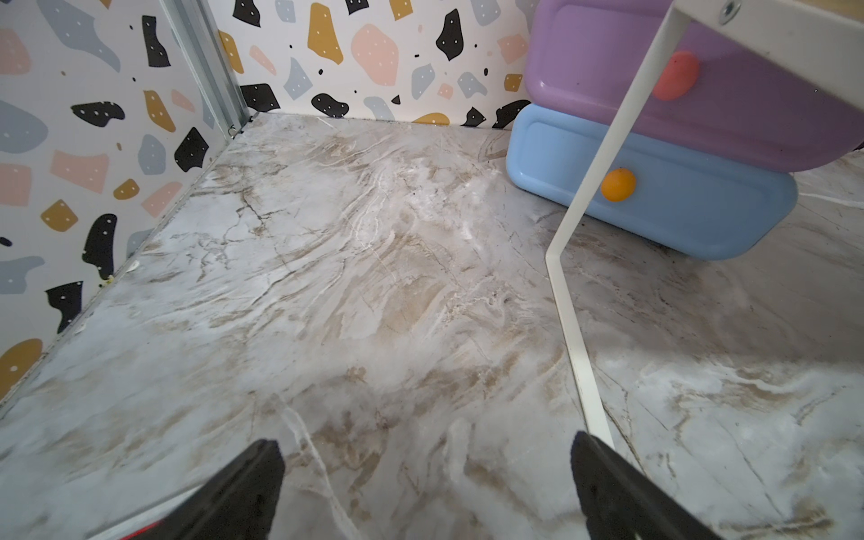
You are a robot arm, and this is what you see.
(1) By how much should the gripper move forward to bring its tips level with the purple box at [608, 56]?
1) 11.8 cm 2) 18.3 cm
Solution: 2
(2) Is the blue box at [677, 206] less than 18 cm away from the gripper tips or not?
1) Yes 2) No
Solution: 2
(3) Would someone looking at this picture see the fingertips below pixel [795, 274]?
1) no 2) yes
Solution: 2
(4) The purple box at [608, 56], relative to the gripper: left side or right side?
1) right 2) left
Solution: 1
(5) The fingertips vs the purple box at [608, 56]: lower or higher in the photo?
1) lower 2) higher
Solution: 1
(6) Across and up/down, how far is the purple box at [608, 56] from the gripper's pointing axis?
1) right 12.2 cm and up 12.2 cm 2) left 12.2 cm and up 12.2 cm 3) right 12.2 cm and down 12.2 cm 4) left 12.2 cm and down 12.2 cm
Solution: 1
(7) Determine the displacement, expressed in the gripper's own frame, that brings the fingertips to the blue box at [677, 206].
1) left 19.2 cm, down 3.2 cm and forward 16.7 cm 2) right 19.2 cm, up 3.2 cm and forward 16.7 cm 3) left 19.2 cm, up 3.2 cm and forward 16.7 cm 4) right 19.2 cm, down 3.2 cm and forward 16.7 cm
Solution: 2
